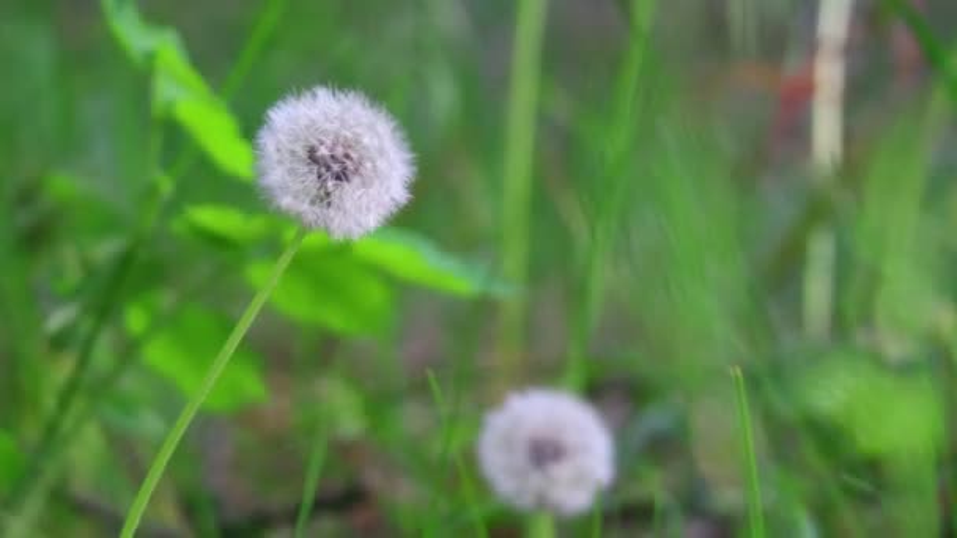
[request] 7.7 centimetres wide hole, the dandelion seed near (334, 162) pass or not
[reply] Yes.
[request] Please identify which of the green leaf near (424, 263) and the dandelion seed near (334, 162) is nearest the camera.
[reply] The dandelion seed.
